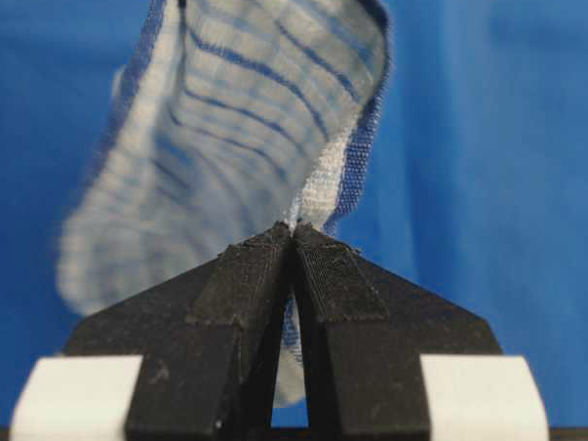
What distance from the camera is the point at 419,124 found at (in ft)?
1.192

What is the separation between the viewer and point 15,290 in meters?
0.323

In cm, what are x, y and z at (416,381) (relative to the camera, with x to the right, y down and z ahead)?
(1.6, 2.1, 8.1)

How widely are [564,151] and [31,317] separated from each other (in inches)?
12.24

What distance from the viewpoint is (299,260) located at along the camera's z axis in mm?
137

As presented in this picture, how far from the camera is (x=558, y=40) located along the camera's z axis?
1.270ft

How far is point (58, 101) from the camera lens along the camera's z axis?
1.181 ft

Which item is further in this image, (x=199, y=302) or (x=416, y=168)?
(x=416, y=168)

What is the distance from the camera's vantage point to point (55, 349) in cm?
31.4

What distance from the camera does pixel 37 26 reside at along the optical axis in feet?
1.230

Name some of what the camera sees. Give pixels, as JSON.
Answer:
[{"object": "cloth", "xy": [237, 134]}]

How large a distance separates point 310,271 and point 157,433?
0.178 ft

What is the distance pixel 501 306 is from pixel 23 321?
0.251 m

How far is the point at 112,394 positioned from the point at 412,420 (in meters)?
0.036

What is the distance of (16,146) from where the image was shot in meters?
0.350

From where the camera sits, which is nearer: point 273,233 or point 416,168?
point 273,233

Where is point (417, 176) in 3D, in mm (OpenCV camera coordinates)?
(70, -25, 353)

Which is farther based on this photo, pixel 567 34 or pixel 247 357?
pixel 567 34
